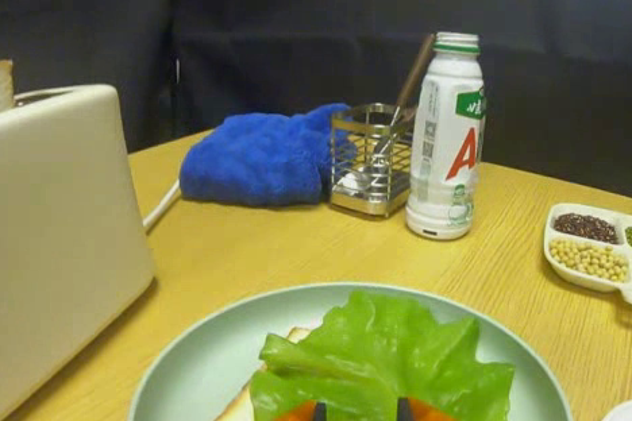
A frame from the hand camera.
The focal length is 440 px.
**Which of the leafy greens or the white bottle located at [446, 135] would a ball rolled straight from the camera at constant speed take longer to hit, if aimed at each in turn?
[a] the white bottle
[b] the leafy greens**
a

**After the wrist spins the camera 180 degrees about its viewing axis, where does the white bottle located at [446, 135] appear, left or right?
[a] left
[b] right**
a

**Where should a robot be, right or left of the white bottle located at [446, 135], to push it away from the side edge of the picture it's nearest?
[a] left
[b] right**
b

